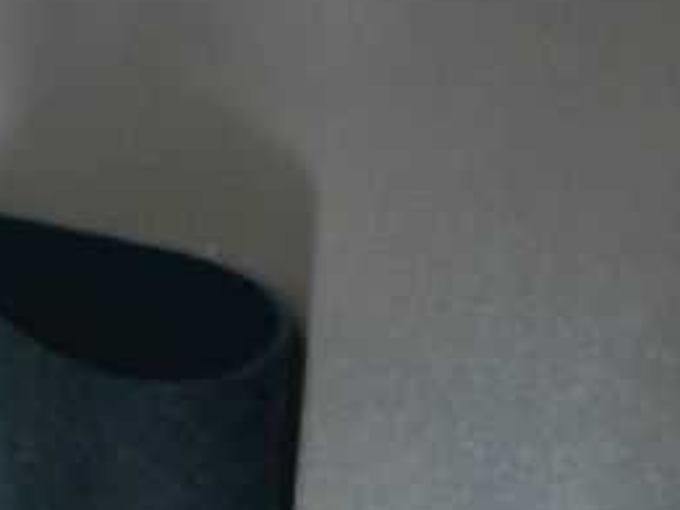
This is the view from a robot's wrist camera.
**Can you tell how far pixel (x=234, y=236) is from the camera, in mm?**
Around 155 mm

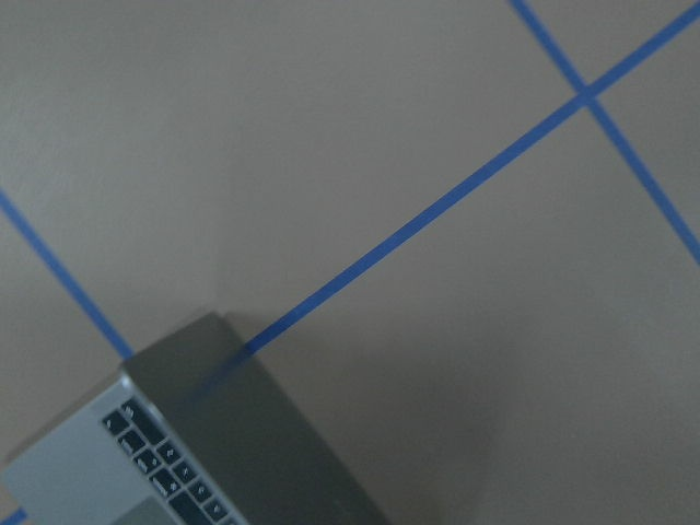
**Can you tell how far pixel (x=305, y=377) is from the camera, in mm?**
Around 400 mm

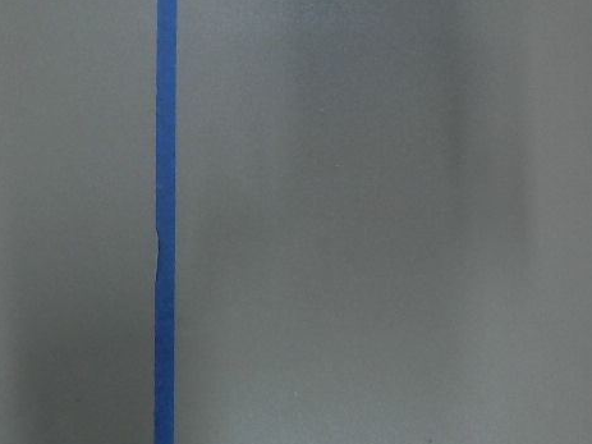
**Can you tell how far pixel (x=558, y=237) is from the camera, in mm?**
Around 303 mm

